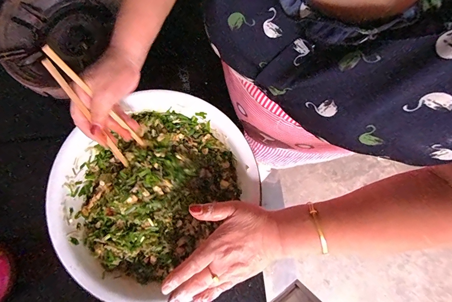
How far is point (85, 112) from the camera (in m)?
0.353
